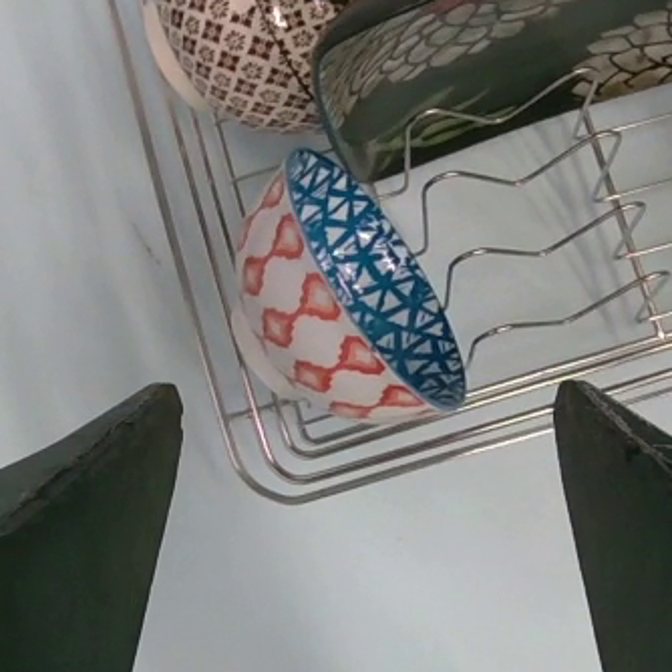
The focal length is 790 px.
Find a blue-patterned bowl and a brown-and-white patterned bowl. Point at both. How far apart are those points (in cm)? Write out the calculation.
Blue-patterned bowl: pixel (349, 312), depth ≈ 24.4 cm
Brown-and-white patterned bowl: pixel (228, 3), depth ≈ 28.8 cm
Difference in the image plane ≈ 12.2 cm
Depth difference = 28.8 - 24.4 = 4.4 cm
Total distance = √(difference in the image plane² + depth difference²) = √(12.2² + 4.4²) = 13.0 cm
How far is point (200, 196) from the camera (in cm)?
39.6
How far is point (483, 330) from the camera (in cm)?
38.9
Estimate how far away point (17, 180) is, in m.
0.397
